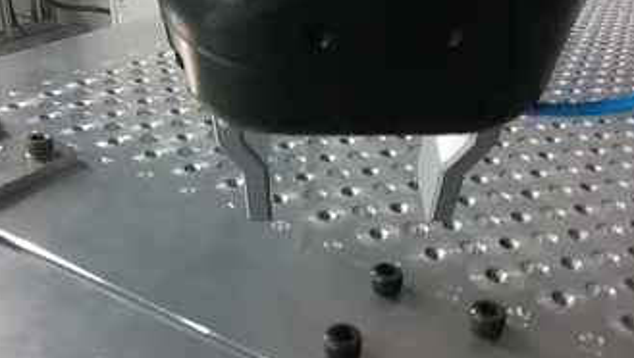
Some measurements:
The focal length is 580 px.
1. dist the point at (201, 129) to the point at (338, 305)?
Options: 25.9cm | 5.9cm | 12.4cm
12.4cm
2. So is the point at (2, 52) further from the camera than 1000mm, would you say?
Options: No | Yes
Yes
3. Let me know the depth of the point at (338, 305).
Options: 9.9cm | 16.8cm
16.8cm
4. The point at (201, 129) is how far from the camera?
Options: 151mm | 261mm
261mm
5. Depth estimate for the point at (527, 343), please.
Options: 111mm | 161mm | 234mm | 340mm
161mm
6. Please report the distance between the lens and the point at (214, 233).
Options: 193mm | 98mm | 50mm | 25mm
193mm
